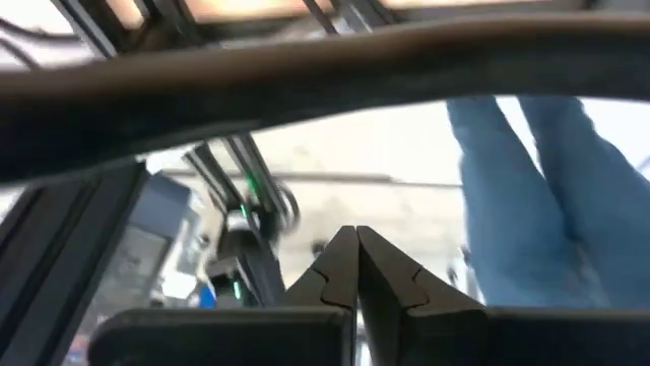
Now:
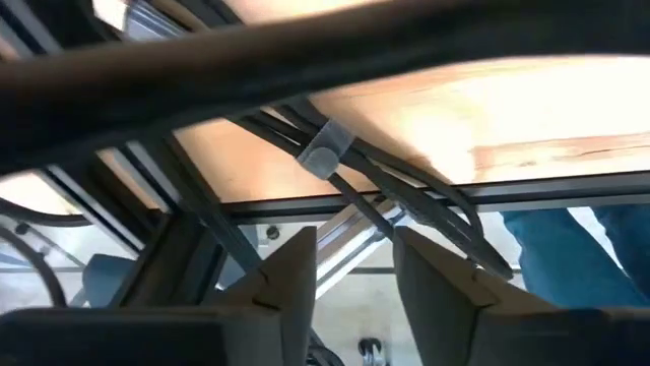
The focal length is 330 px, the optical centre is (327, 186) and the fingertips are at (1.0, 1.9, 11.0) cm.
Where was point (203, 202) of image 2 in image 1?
[181, 17]
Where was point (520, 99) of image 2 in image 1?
out of view
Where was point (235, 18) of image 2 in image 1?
out of view
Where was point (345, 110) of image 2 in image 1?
out of view
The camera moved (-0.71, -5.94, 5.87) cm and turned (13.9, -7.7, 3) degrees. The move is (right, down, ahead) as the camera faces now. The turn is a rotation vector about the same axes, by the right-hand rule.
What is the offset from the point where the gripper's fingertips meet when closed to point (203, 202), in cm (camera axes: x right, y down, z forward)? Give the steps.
Match in image 1: (181, 17)
Lens distortion: small
With the camera's turn undone = (181, 17) rotated by (-13.9, 7.7, -3) degrees = (235, 119)
Shift in y = 119 − 202 = -83 px
Pixels from centre = 119 − 186 = -67 px
Depth = (focal length × move down − pixels from centre × move ahead) ÷ shift = (330 × (-5.94) − (-67) × 5.87) ÷ (-83) = (-1960.2 − (-393.29)) ÷ (-83) = -1566.91 ÷ (-83) = 18.9 cm
Right of the camera = (x − centre x) × depth ÷ focal length = (203 − 327) × 18.9 ÷ 330 = -7.1 cm
Down from the camera = (y − centre y) × depth ÷ focal length = (202 − 186) × 18.9 ÷ 330 = 0.9 cm
From the fingertips = (right, down, depth) − fingertips = (-7.1, 0.9, 18.9) − (1.0, 1.9, 11.0) = (-8.1, -1.0, 7.9) cm
Is that point where the fingertips would close? no
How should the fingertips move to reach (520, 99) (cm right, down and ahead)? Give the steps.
Match in image 1: out of view, so can't triangulate
Depth ≈ 12.6 cm
Right of the camera ≈ 7.5 cm
Down from the camera ≈ -3.4 cm
From the fingertips = (right, down, depth) − fingertips = (7.5, -3.4, 12.6) − (1.0, 1.9, 11.0) = (6.5, -5.3, 1.6) cm
Is that point where the fingertips would close? no
